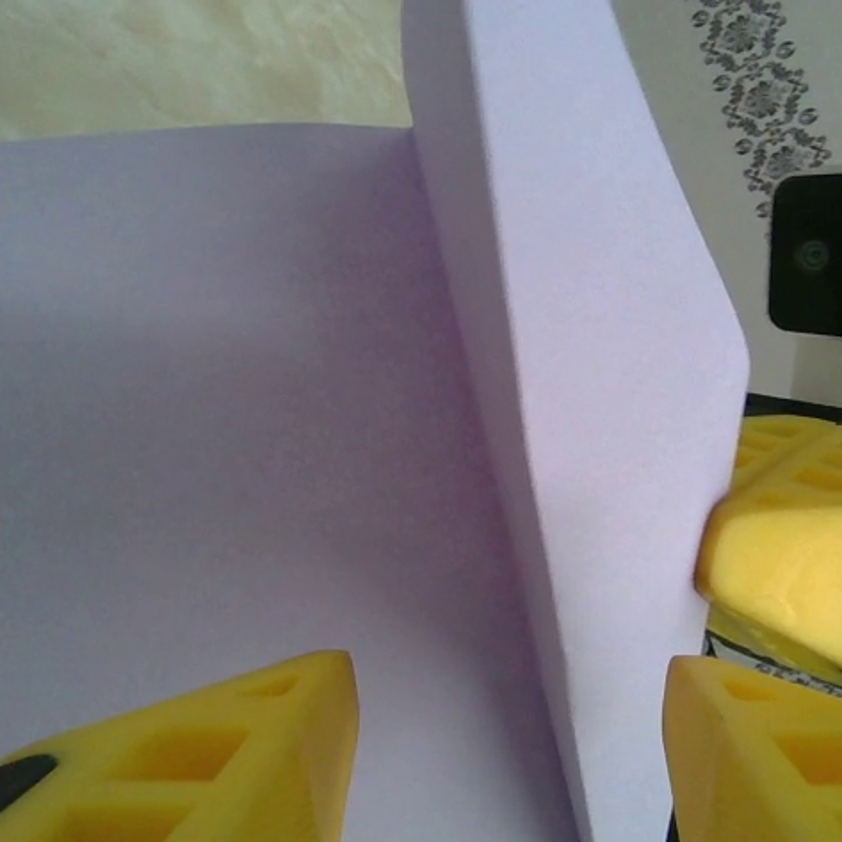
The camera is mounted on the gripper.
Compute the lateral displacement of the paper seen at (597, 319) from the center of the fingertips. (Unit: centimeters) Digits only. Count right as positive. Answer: 1.1
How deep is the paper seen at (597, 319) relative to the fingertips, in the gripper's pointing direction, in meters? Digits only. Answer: 0.019
